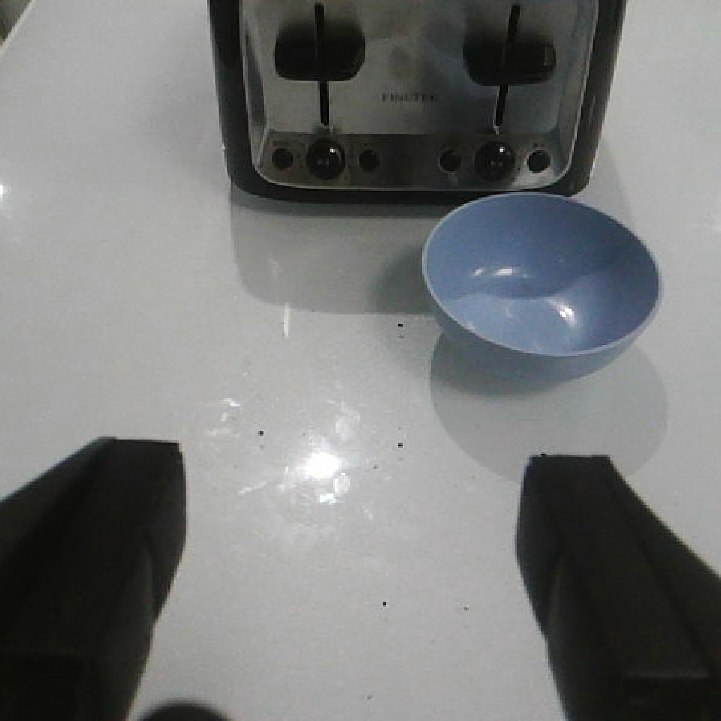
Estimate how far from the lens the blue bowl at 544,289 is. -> 47.8 centimeters
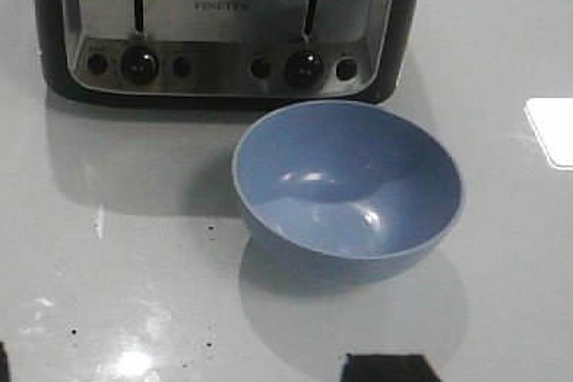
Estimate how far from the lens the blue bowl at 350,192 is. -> 48.0 centimeters
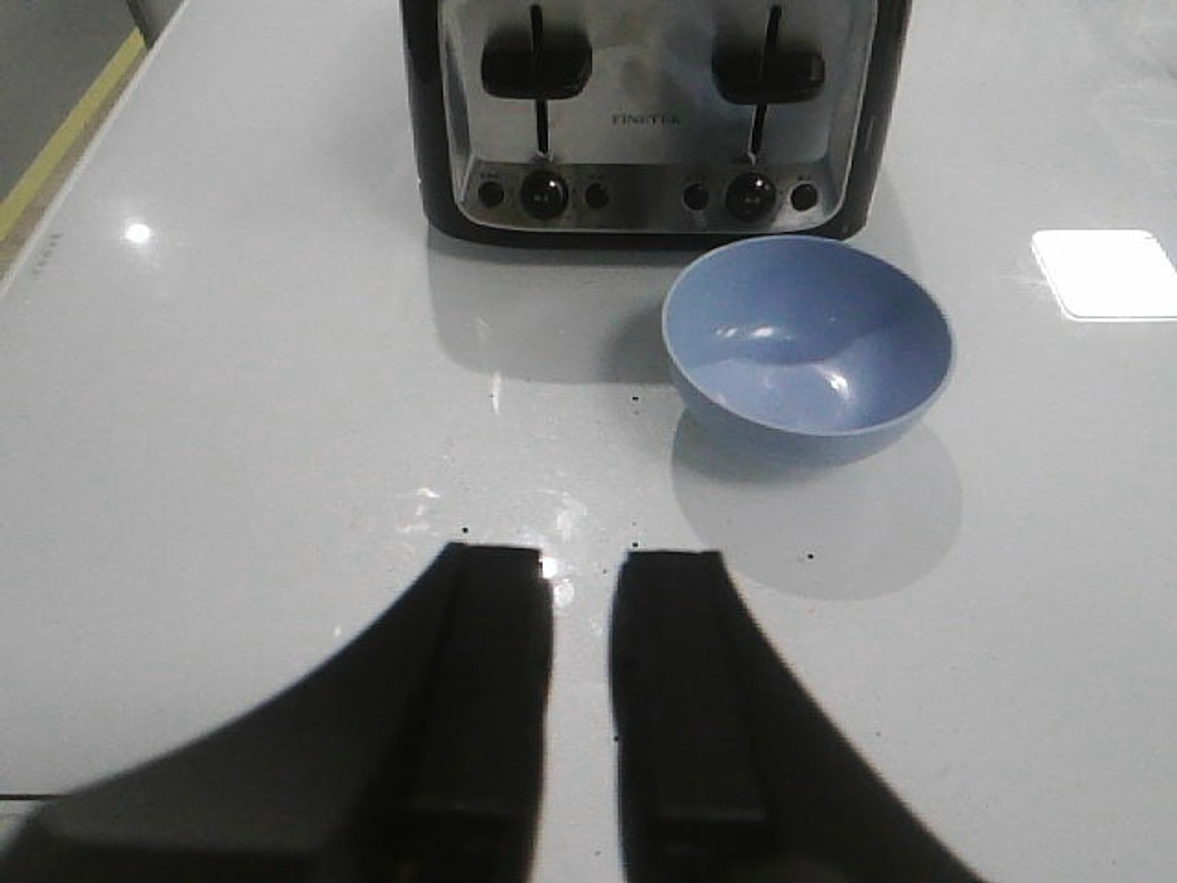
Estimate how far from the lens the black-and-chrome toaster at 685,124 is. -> 48.0 centimeters
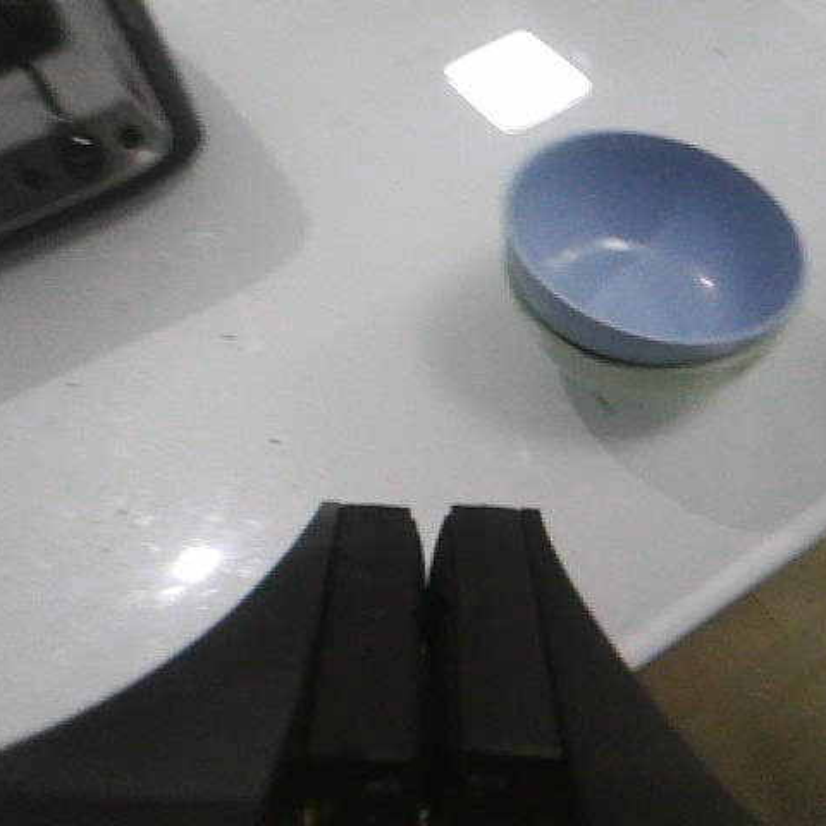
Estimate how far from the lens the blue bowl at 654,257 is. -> 43.4 centimeters
